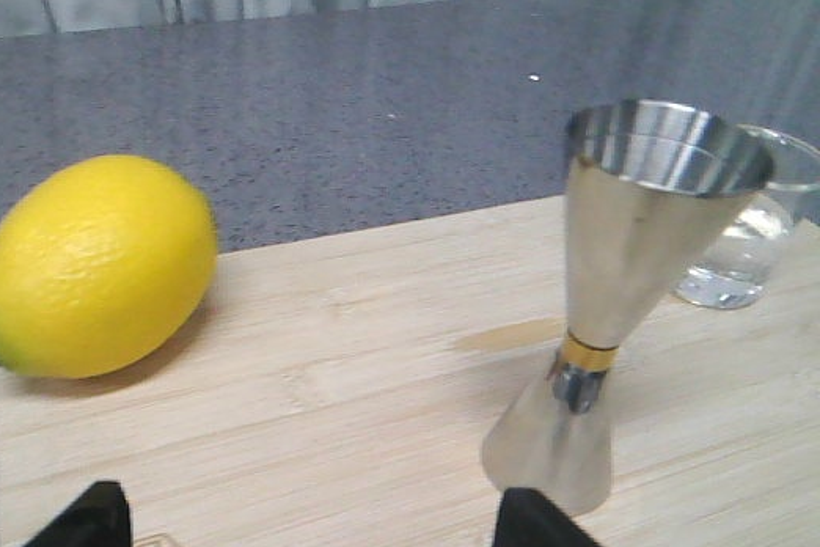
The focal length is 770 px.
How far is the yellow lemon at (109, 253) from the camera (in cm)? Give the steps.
Physical size ≈ 8.3 cm
Edges: (0, 363), (183, 180)
Size in the image = √((183 − 0)² + (363 − 180)²) = 259 px
Depth = focal length × physical size / size in the image = 770 × 8.3 / 259 = 24.7 cm
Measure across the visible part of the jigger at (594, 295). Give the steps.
Physical size ≈ 12.1 cm
Edges: (498, 486), (690, 107)
Size in the image = √((690 − 498)² + (486 − 107)²) = 425 px
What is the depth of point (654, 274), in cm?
18.4
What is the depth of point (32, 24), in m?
0.56
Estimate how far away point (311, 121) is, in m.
0.48
